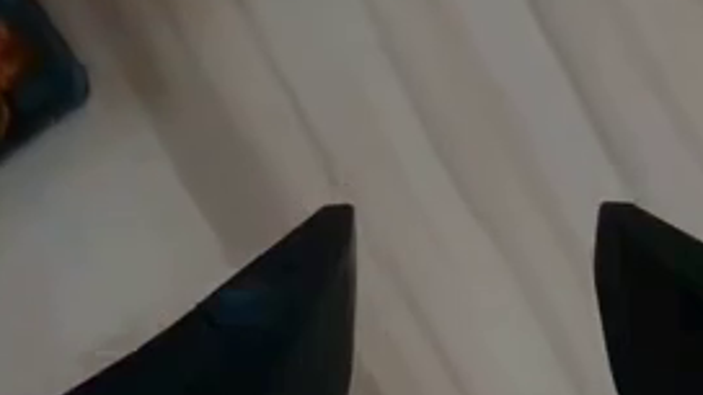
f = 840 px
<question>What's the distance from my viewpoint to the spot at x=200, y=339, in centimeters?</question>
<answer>7.1</answer>
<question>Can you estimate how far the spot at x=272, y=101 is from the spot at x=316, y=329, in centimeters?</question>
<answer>23.6</answer>
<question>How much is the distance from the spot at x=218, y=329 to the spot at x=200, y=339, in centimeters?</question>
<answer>0.2</answer>
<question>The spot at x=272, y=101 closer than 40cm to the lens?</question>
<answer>yes</answer>
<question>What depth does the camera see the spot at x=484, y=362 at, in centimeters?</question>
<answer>32.1</answer>
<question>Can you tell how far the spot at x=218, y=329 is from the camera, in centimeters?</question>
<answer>7.3</answer>
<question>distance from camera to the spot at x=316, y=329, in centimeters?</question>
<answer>8.1</answer>
